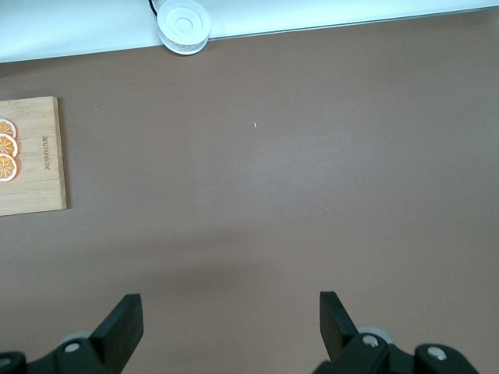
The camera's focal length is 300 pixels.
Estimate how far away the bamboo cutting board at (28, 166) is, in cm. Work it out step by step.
True size ~ 23.6 cm
Opposite edges: (23, 99), (33, 211)
Size in the image = sqrt((33 - 23)**2 + (211 - 99)**2) = 112 px
Distance = focal length * true size / size in the image = 300 * 23.6 / 112 = 63.2 cm
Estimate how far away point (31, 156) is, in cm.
62.3
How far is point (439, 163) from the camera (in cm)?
63.5
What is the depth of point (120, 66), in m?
0.648
